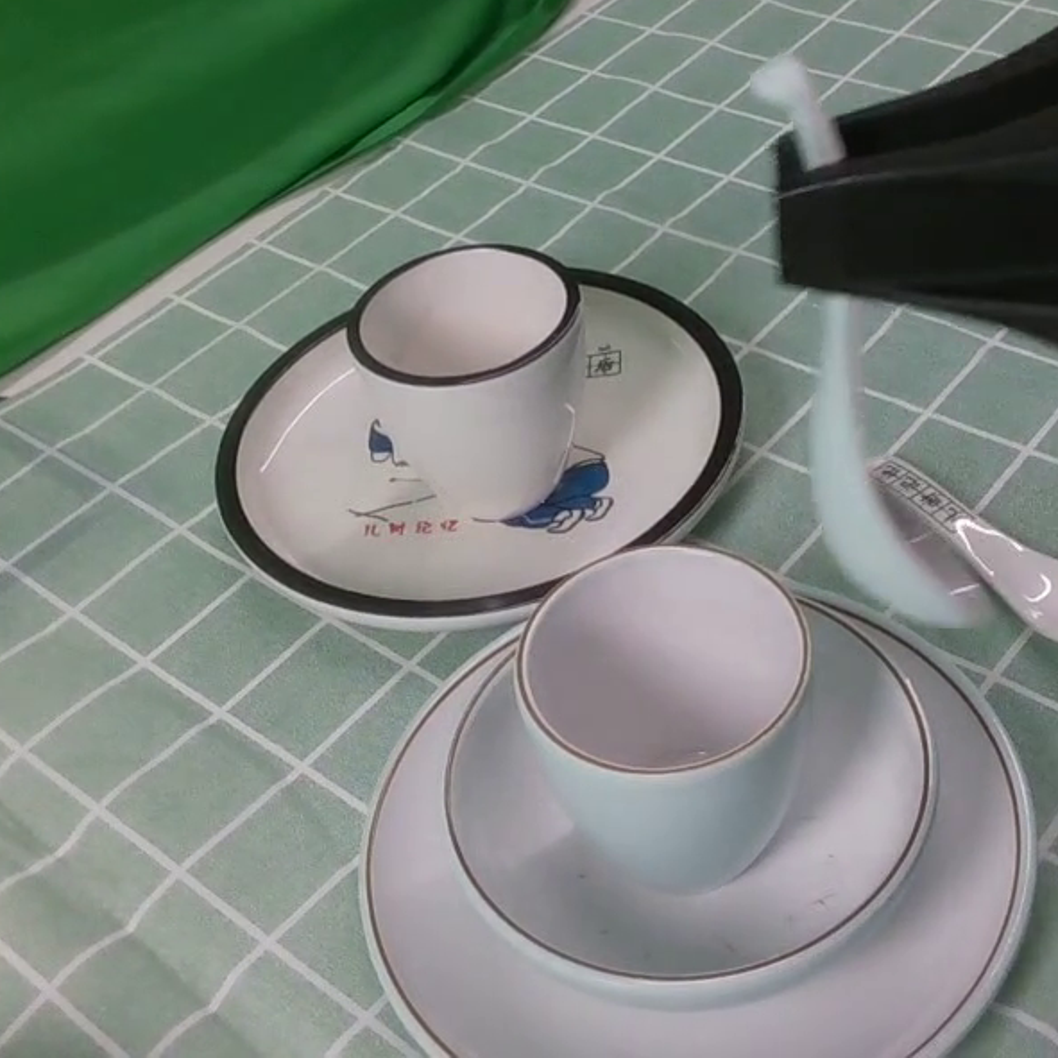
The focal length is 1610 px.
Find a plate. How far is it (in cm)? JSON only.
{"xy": [348, 536], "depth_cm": 56.1}
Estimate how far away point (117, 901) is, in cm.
46.7
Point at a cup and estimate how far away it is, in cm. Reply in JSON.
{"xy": [666, 643], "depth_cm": 41.9}
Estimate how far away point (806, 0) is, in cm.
83.8
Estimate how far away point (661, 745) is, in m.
0.409
